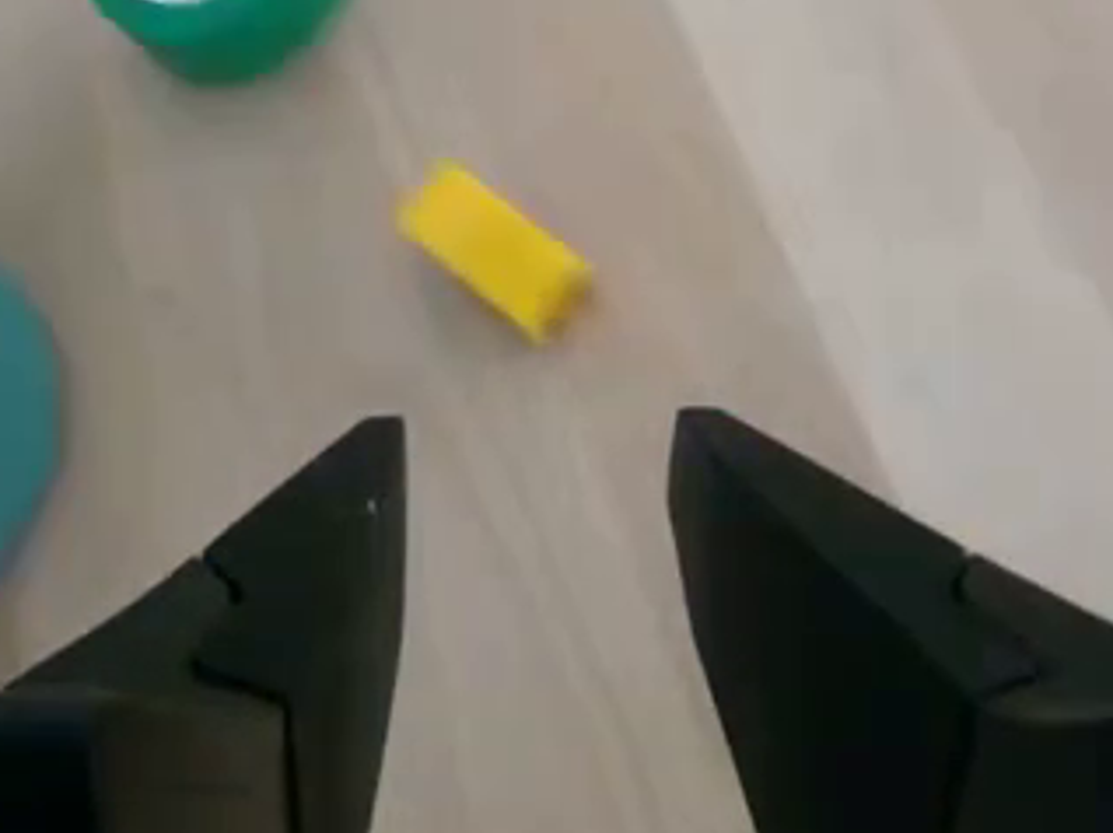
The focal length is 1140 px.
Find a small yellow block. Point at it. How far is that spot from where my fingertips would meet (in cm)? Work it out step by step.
Where the fingertips would meet: pixel (538, 456), depth ≈ 10.9 cm
Small yellow block: pixel (495, 253), depth ≈ 22.1 cm
Forward = object depth - fingertip depth = 22.1 - 10.9 = 11.2 cm
Right of the fingertips ≈ 0.3 cm
Down from the fingertips ≈ -2.0 cm
Straight-line distance = sqrt(forward^2 + right^2 + down^2) = sqrt(11.2^2 + 0.3^2 + (-2.0)^2) = 11.4 cm
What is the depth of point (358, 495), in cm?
8.4
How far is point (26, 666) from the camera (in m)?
0.25
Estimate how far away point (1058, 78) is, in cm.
21.5
